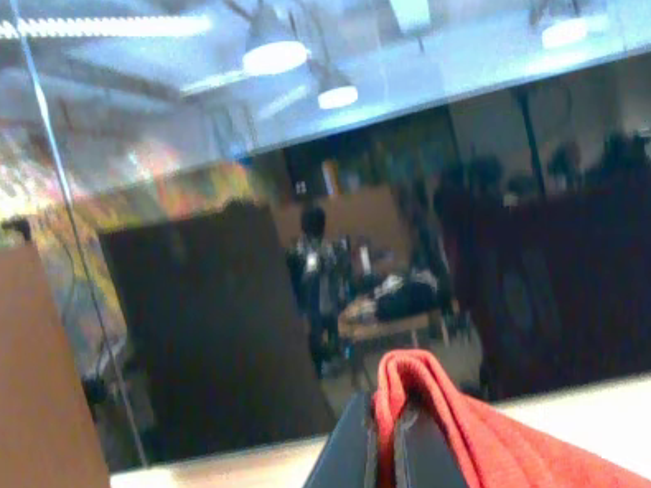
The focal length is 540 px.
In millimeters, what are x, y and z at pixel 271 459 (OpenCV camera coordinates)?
(-78, 319, 817)

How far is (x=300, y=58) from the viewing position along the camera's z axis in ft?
2.443

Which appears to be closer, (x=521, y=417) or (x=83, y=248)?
(x=521, y=417)

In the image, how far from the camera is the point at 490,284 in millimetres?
723

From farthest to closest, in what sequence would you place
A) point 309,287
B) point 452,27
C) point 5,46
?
1. point 5,46
2. point 309,287
3. point 452,27

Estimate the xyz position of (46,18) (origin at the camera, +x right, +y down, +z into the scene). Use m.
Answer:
(-0.403, -0.330, 0.822)

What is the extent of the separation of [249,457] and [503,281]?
46.6 centimetres

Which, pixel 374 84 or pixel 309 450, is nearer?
pixel 374 84

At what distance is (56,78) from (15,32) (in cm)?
9.3

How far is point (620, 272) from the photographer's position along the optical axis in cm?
67.7

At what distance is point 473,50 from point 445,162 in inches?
6.03

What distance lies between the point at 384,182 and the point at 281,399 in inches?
14.24

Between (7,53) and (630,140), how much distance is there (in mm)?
904

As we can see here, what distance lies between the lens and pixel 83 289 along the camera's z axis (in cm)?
87.8

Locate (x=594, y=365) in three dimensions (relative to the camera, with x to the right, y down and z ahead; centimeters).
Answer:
(37.0, 16.8, 70.1)

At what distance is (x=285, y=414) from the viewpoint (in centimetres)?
82.5

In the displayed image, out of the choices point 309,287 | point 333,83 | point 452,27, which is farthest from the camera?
point 309,287

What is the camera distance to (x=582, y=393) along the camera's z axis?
0.710 metres

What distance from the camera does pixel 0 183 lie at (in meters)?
0.886

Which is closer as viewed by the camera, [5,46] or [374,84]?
[374,84]

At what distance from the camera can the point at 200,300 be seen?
83.4 cm

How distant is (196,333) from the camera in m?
0.842
